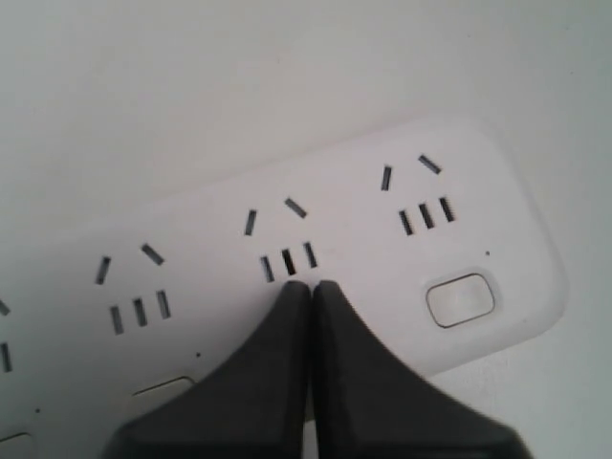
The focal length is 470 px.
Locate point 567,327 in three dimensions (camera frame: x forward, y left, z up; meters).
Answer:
(0.150, -0.082, -0.037)

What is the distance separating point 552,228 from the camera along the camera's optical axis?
0.157m

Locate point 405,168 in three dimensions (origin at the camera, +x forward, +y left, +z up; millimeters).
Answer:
(147, -31, 13)

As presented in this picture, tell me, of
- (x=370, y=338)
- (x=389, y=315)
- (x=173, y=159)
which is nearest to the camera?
(x=370, y=338)

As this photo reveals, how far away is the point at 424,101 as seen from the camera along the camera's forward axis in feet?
0.536

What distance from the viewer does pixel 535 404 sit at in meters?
0.143

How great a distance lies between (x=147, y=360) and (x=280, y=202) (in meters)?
0.057

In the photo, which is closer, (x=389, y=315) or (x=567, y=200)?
(x=389, y=315)

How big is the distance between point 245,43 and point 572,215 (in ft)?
0.417

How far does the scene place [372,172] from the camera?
14.6cm

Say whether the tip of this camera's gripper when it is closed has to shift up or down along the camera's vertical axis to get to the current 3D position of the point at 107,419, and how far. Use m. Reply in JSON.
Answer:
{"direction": "down", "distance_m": 0.021}

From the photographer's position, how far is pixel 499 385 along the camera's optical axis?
0.142 m

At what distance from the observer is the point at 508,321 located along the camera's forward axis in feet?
0.451

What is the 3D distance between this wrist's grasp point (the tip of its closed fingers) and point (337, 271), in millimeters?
25

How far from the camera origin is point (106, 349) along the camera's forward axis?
12.9 cm

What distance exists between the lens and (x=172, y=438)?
0.171 feet

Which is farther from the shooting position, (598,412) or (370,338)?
(598,412)

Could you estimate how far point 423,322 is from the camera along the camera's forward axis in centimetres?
13.5

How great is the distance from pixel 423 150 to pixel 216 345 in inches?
3.36

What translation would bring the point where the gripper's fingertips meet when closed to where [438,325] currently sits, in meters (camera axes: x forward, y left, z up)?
(0.016, -0.037, 0.000)

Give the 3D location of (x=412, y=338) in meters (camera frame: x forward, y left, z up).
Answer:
(0.134, -0.030, -0.036)

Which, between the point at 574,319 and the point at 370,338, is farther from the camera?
the point at 574,319

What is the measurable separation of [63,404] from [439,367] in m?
0.102

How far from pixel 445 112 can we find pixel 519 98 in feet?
0.098

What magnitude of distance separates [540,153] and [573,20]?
0.056 metres

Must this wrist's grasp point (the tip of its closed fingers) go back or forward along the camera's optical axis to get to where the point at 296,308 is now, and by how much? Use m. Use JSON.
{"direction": "back", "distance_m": 0.020}

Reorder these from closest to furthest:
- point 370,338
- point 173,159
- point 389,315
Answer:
point 370,338 < point 389,315 < point 173,159
